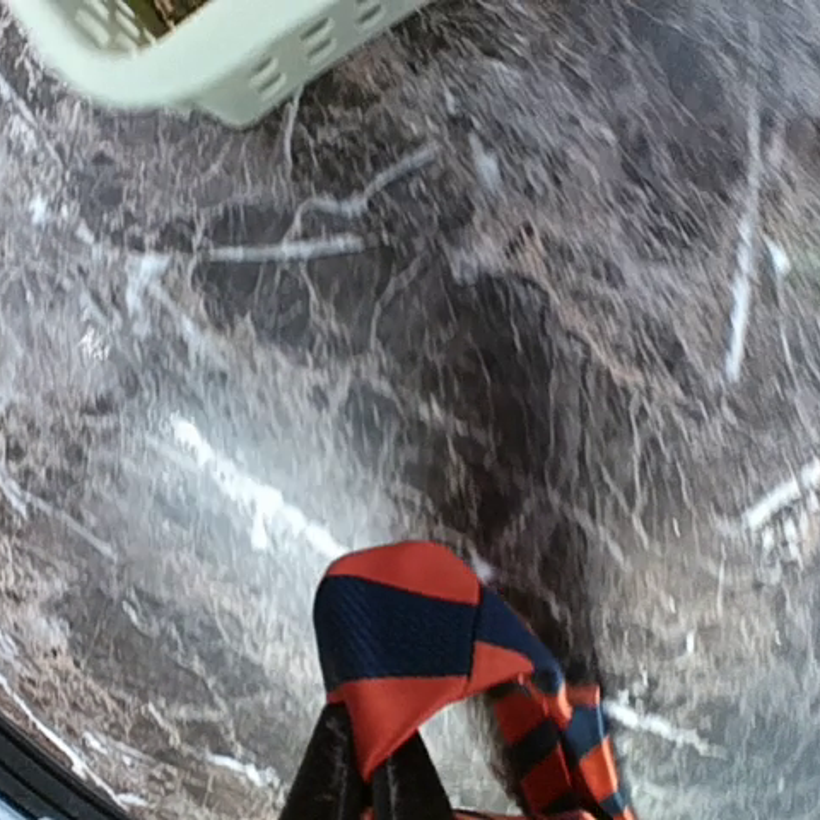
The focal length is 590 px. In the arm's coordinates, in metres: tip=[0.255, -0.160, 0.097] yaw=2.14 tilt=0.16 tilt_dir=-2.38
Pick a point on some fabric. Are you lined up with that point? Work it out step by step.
Fabric: at (419, 639)
Where the gripper would land: (372, 515)
Gap right in the image ≈ 0.009 m
Gap up in the image ≈ 0.016 m (as if seen from straight overhead; perspective puts the point's pixel below the landing spot)
Image right, in the arm's axes = (cos(yaw), sin(yaw)) = (cos(2.14), sin(2.14)) = (-0.539, 0.842)
Image up, in the arm's axes = (-sin(yaw), cos(yaw)) = (-0.842, -0.539)
Move = gap right * image right + gap up * image up = 0.009 * (-0.539, 0.842) + 0.016 * (-0.842, -0.539) = (-0.018, -0.001) m
Goal = tip + move = (0.255, -0.160) + (-0.018, -0.001) = (0.237, -0.161) m
Distance to move = sqrt((-0.018)^2 + (-0.001)^2) = 0.018 m
Lined up (within 0.02 m)? 0.018 < 0.02, so yes
